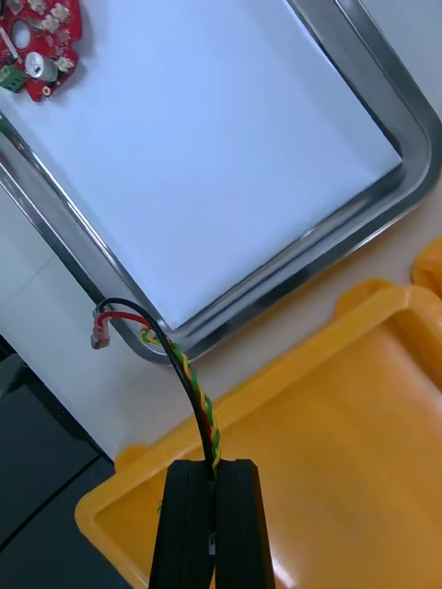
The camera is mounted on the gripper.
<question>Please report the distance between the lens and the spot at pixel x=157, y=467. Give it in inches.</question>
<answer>roughly 10.2 in</answer>
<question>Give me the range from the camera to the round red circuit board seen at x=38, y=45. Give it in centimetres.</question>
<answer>roughly 26.2 cm</answer>
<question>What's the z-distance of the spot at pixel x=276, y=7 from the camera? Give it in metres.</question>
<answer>roughly 0.244 m</answer>
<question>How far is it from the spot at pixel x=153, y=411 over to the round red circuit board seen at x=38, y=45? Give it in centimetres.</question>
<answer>roughly 30.4 cm</answer>
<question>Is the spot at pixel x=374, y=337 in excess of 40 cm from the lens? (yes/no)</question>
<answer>no</answer>
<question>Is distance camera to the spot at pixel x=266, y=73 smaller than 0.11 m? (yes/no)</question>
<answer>no</answer>
